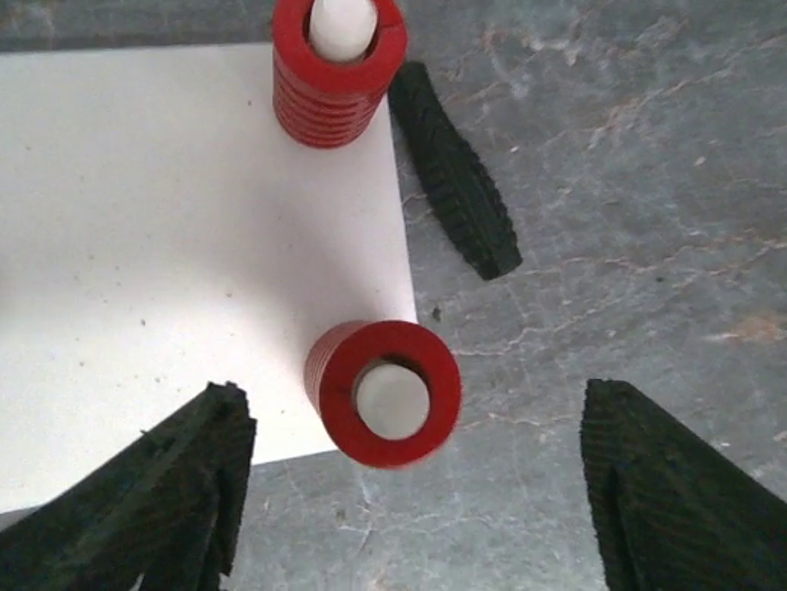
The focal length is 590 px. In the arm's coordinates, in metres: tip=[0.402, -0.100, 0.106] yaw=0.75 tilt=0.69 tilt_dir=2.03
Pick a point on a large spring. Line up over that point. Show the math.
Large spring: pixel (439, 387)
Where the gripper would land: (401, 428)
Offset right in the picture ≈ 0.009 m
Offset up in the picture ≈ 0.008 m
Picture right, in the arm's axes = (cos(yaw), sin(yaw)) = (cos(0.75), sin(0.75)) = (0.732, 0.682)
Picture up, in the arm's axes = (-sin(yaw), cos(yaw)) = (-0.682, 0.732)
Move = offset right × picture right + offset up × picture up = 0.009 × (0.732, 0.682) + 0.008 × (-0.682, 0.732) = (0.001, 0.012) m
Goal = tip + move = (0.402, -0.100) + (0.001, 0.012) = (0.403, -0.088) m
Length of the move = √(0.001² + 0.012²) = 0.012 m
Lined up to begin with (within 0.02 m)? 0.012 < 0.02, so yes
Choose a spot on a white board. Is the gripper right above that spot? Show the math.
White board: pixel (109, 259)
Where the gripper would land: (401, 428)
Offset right in the picture ≈ -0.071 m
Offset up in the picture ≈ 0.041 m
Picture right, in the arm's axes = (cos(yaw), sin(yaw)) = (cos(0.75), sin(0.75)) = (0.732, 0.682)
Picture up, in the arm's axes = (-sin(yaw), cos(yaw)) = (-0.682, 0.732)
Move = offset right × picture right + offset up × picture up = -0.071 × (0.732, 0.682) + 0.041 × (-0.682, 0.732) = (-0.080, -0.018) m
Goal = tip + move = (0.402, -0.100) + (-0.080, -0.018) = (0.322, -0.118) m
Length of the move = √((-0.080)² + (-0.018)²) = 0.082 m
Lined up (within 0.02 m)? 0.082 ≥ 0.02, so no
